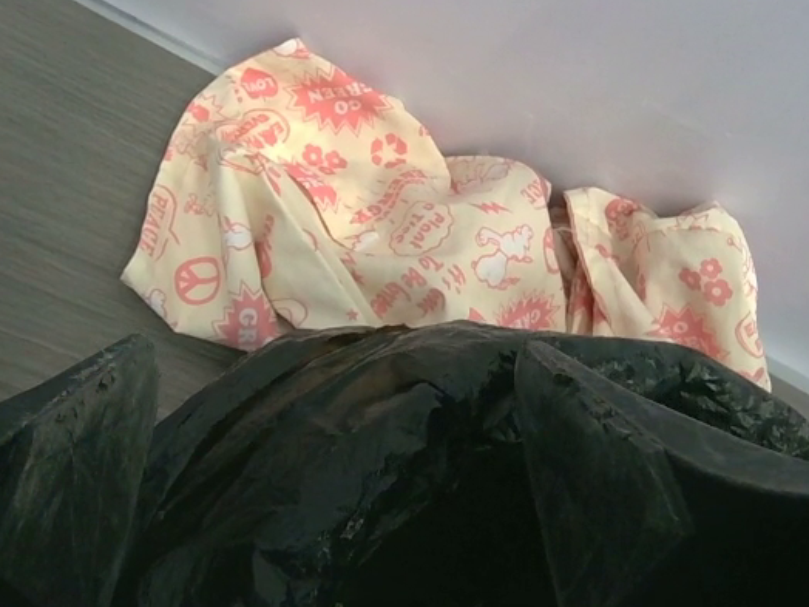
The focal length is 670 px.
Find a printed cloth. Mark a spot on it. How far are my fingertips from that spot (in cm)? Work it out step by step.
Where the fingertips would meet: pixel (334, 354), depth: about 14.9 cm
Printed cloth: pixel (320, 227), depth: about 39.6 cm
Forward = object depth - fingertip depth = 39.6 - 14.9 = 24.7 cm
Right of the fingertips: about -1.2 cm
Down from the fingertips: about -4.5 cm
Straight-line distance = sqrt(forward^2 + right^2 + down^2) = sqrt(24.7^2 + (-1.2)^2 + (-4.5)^2) = 25.1 cm
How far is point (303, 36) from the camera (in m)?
0.437
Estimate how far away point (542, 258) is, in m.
0.420
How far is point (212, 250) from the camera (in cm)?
39.2
